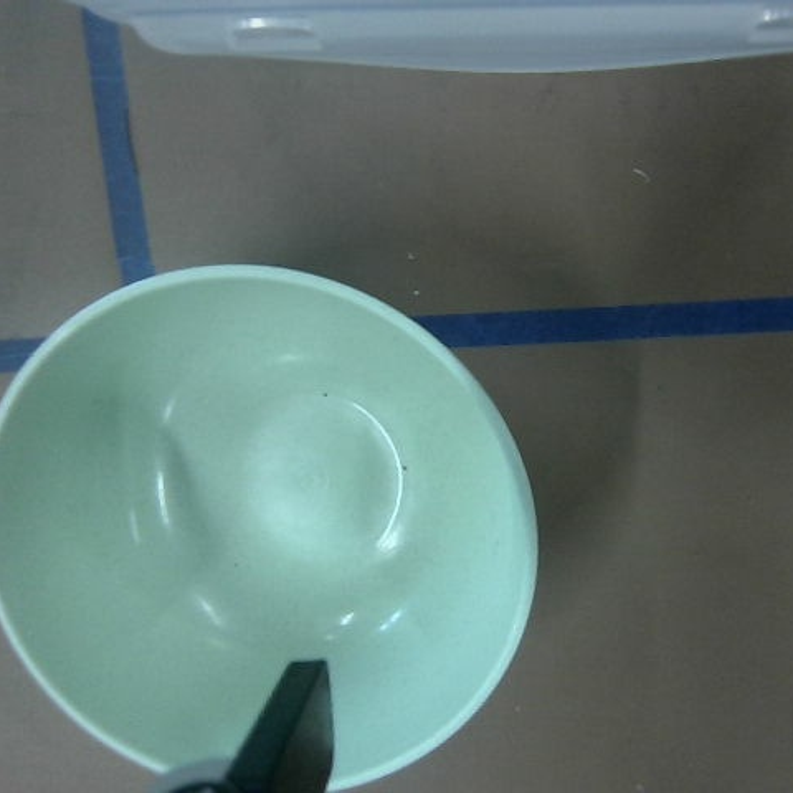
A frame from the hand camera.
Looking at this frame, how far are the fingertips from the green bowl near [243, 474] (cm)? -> 12.0 cm
